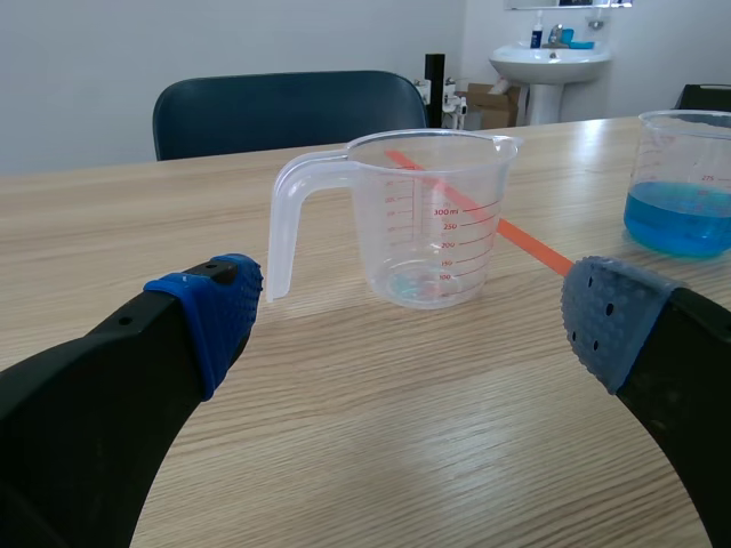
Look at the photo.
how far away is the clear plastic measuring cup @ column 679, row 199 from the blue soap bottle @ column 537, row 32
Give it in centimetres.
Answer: 251.1 centimetres
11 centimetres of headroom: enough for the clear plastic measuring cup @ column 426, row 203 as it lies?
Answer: Yes
